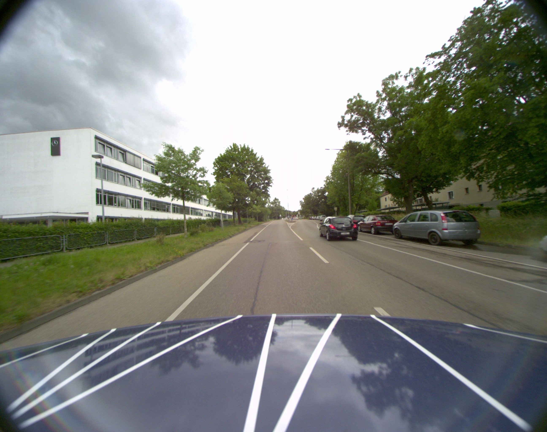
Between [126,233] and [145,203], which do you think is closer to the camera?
[126,233]

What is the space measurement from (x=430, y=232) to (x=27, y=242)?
709 inches

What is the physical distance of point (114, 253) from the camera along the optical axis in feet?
26.1

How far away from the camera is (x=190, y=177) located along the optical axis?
40.8 ft

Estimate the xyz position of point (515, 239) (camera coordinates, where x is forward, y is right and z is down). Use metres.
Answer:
(8.23, 10.30, 0.93)

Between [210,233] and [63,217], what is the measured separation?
2306 centimetres

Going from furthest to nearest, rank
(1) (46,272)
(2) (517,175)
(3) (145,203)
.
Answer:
1. (3) (145,203)
2. (2) (517,175)
3. (1) (46,272)

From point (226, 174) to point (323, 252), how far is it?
89.1ft

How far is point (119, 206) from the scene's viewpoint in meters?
30.9

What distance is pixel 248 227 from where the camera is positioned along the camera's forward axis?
2715 centimetres

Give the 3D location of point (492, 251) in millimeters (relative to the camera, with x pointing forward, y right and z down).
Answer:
(7586, 8621, 1326)

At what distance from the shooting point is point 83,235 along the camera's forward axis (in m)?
10.9

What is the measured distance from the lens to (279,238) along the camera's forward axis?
589 inches

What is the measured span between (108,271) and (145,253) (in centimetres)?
220

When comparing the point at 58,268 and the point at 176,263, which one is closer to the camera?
the point at 58,268

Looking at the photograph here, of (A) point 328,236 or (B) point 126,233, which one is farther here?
(B) point 126,233

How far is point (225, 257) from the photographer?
811 centimetres

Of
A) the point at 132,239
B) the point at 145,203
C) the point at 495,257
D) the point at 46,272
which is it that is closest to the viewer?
the point at 46,272

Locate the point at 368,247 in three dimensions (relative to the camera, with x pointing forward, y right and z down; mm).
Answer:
(9371, 4579, 1422)

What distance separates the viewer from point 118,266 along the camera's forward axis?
5991mm

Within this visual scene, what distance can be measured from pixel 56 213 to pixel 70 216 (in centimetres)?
160

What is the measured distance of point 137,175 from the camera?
33.7 metres

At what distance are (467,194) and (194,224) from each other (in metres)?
41.7
